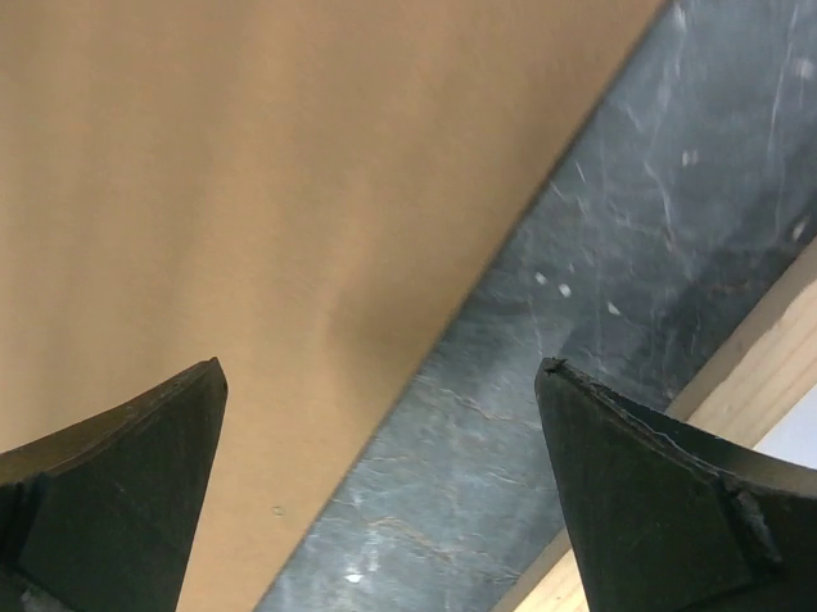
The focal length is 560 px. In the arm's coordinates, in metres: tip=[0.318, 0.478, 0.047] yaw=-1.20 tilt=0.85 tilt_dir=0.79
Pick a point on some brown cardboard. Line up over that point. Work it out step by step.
Brown cardboard: at (185, 180)
Going straight down, the gripper lands at: (420, 350)
Error right in the image ~ -0.092 m
Error up in the image ~ 0.057 m
Image right, in the arm's axes = (cos(yaw), sin(yaw)) = (cos(-1.20), sin(-1.20)) = (0.362, -0.932)
Image up, in the arm's axes = (-sin(yaw), cos(yaw)) = (0.932, 0.362)
Move = error right * image right + error up * image up = -0.092 * (0.362, -0.932) + 0.057 * (0.932, 0.362) = (0.020, 0.106) m
Target = tip + move = (0.318, 0.478) + (0.020, 0.106) = (0.338, 0.584) m
Length of the move = sqrt(0.020**2 + 0.106**2) = 0.108 m
Already lined up (within 0.02 m)? 0.108 >= 0.02, so no
